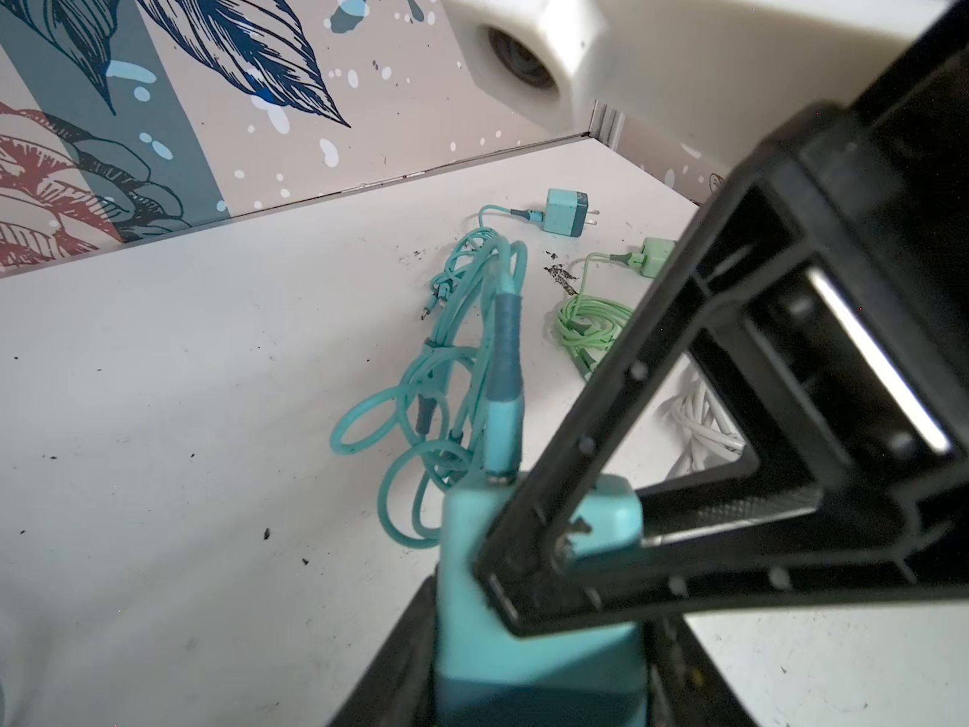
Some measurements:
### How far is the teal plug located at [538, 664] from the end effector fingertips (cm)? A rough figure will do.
2 cm.

